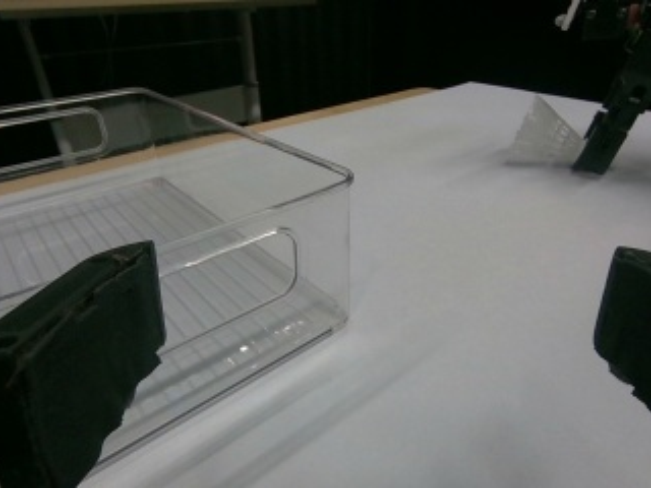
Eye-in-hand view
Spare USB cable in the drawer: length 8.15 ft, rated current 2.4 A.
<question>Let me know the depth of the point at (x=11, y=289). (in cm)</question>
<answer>The camera is 25.6 centimeters from the point at (x=11, y=289).</answer>
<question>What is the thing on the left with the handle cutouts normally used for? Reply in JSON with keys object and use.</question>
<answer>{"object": "clear plastic bin", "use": "storing and organizing items"}</answer>
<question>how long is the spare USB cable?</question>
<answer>The spare USB cable is 8.15 ft long.</answer>
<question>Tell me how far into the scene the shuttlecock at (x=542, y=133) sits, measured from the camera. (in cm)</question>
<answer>Maybe 38.3 centimeters.</answer>
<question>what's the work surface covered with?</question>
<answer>a plain white sheet</answer>
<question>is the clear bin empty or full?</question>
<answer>empty</answer>
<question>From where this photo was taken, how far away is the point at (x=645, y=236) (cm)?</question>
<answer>Around 28.5 centimeters.</answer>
